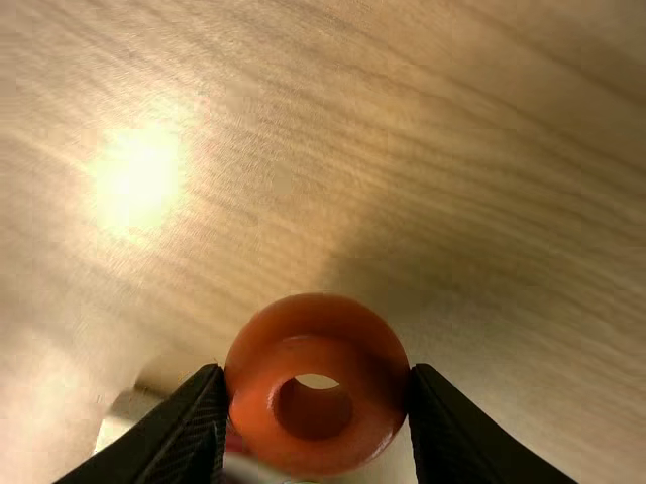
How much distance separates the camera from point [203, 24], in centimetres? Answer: The depth is 11cm.
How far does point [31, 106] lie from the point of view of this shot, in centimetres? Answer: The camera is 12cm from point [31, 106].
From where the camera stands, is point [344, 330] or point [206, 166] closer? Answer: Point [344, 330].
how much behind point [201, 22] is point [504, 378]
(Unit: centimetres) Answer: Roughly 3cm farther from the camera.
